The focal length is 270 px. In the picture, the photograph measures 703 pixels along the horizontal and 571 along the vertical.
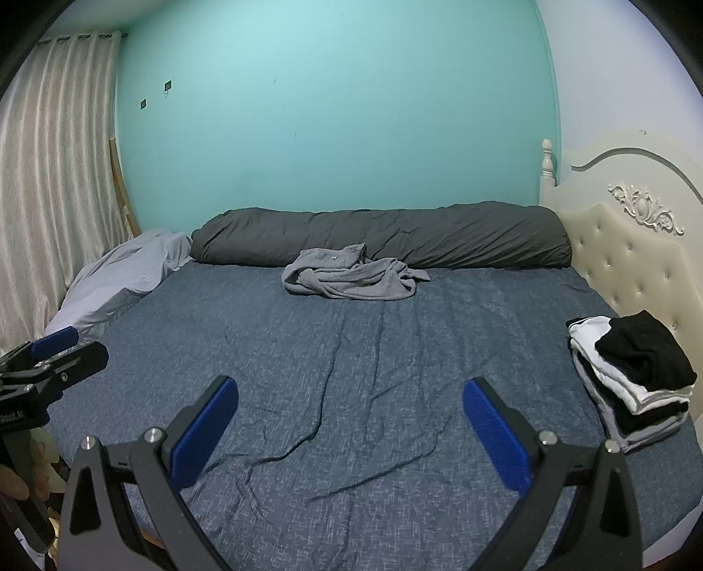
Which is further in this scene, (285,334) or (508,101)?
(508,101)

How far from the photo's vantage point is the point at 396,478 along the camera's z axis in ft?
1.293

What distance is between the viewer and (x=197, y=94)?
3.692ft

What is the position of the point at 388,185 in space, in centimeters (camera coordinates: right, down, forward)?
(20.3, -57.9, 129.0)

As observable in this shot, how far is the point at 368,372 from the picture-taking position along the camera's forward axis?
0.629 metres

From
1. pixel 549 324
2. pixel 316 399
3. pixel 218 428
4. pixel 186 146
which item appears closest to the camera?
pixel 218 428

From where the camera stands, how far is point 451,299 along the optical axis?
0.860 m

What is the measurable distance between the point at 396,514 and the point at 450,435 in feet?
0.635

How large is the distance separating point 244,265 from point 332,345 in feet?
2.403

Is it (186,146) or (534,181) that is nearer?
(534,181)

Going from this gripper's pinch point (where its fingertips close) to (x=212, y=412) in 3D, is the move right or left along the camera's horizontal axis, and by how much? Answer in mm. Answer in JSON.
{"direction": "left", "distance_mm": 51}

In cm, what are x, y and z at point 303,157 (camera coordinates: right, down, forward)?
(-24.6, -75.4, 128.9)

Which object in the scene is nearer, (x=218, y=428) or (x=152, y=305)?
(x=218, y=428)

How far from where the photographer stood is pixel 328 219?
119.9 centimetres

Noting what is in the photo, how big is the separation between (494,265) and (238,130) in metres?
1.523

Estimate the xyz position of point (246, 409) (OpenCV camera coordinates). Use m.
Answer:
(-0.237, 0.258, 0.551)

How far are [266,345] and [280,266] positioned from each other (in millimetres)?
518

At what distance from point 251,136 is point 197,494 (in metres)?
1.611

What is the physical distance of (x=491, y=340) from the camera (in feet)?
2.174

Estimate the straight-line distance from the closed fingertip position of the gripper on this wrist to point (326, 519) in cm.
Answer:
38.9

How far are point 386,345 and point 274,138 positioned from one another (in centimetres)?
125.7

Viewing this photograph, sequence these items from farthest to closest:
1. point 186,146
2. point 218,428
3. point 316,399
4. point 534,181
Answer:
point 186,146, point 534,181, point 316,399, point 218,428

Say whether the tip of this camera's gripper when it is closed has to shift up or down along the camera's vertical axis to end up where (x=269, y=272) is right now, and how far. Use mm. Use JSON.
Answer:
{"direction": "up", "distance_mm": 146}

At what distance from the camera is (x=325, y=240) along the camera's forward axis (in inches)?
44.30

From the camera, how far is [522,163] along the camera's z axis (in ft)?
3.488

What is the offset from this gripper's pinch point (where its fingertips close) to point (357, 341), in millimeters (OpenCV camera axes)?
(23, 83, 600)

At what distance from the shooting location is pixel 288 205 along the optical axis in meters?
1.437
